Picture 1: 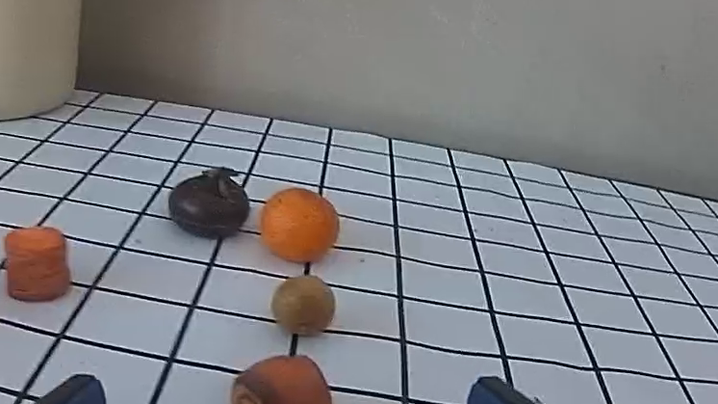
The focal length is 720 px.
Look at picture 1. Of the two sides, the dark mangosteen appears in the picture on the left.
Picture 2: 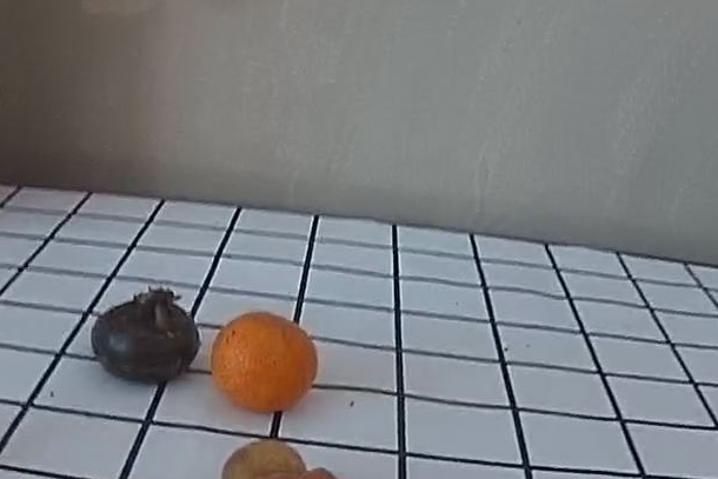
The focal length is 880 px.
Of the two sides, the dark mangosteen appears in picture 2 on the left.
